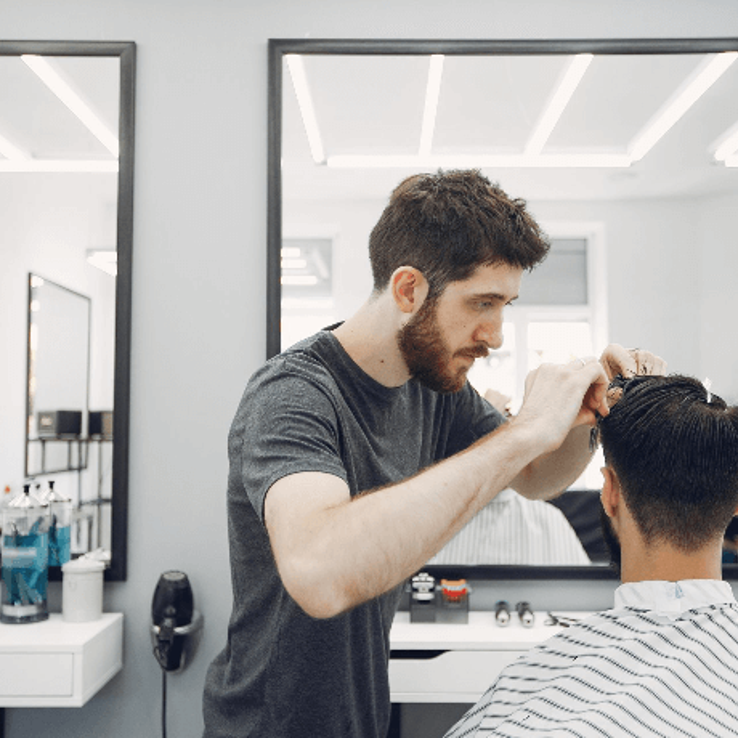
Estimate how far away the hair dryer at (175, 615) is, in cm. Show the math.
Edges: (175, 570), (175, 671)
Actual size ~ 26.2 cm
Size in pixels = 671 - 570 = 101 px
Focal length ~ 800 px
Distance = focal length * actual size / size in pixels = 800 * 26.2 / 101 = 207.5 cm
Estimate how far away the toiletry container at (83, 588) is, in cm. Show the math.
Edges: (83, 556), (83, 622)
Actual size ~ 17.5 cm
Size in pixels = 622 - 556 = 66 px
Distance = focal length * actual size / size in pixels = 800 * 17.5 / 66 = 212.1 cm
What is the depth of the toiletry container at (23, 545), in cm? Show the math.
Edges: (26, 483), (26, 623)
Actual size ~ 36.5 cm
Size in pixels = 623 - 483 = 140 px
Distance = focal length * actual size / size in pixels = 800 * 36.5 / 140 = 208.6 cm
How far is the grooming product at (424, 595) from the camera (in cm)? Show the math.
Edges: (423, 572), (423, 623)
Actual size ~ 13.3 cm
Size in pixels = 623 - 572 = 51 px
Distance = focal length * actual size / size in pixels = 800 * 13.3 / 51 = 208.6 cm
